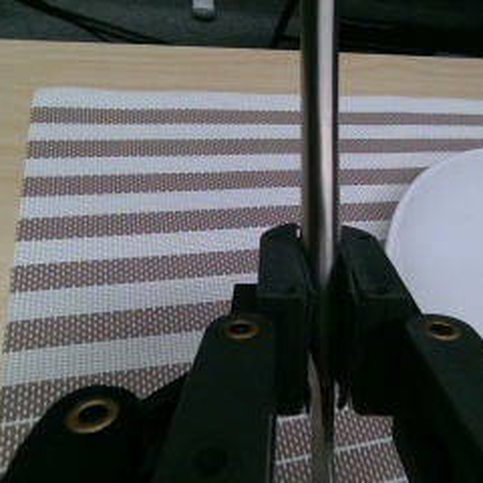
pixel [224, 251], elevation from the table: 0 mm
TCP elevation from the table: 60 mm
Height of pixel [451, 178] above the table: 16 mm
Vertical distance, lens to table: 154 mm
